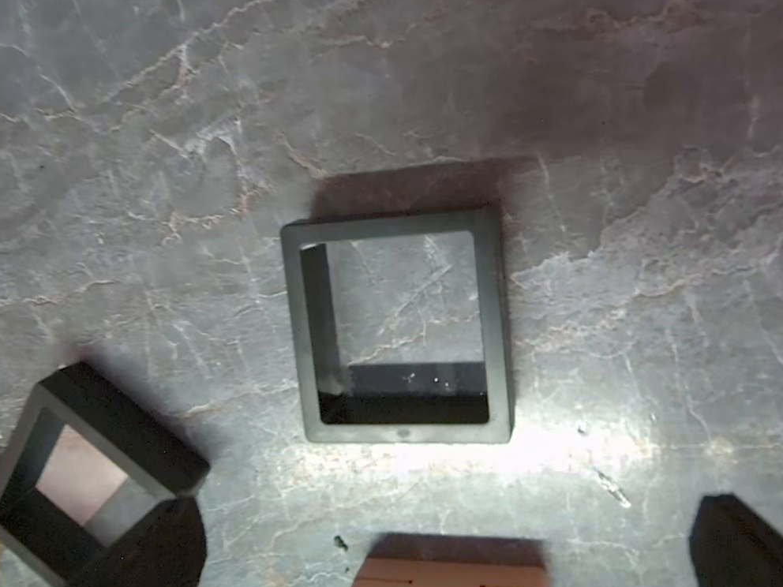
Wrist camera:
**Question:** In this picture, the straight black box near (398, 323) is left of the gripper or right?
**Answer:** left

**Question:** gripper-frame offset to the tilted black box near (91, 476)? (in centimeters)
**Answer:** left by 14.9 cm, then down by 10.2 cm, then forward by 9.4 cm

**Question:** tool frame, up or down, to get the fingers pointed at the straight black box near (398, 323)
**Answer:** down

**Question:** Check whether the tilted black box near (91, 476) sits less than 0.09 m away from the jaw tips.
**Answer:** no

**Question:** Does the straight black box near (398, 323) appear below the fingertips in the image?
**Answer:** no

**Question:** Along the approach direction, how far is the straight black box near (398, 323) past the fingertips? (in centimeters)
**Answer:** 9.3 cm

